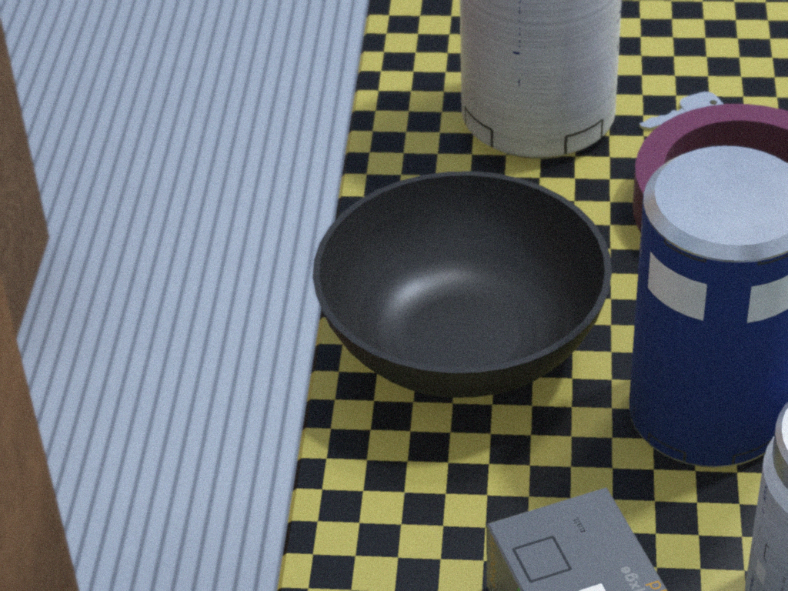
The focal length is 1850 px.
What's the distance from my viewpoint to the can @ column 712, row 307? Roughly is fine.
695 mm
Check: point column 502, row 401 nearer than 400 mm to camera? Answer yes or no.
No
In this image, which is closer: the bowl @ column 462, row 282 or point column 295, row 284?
The bowl @ column 462, row 282
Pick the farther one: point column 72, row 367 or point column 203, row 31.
Point column 203, row 31
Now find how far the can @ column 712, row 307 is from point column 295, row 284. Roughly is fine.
1531 mm
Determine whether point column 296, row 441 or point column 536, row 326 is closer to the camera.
Point column 536, row 326
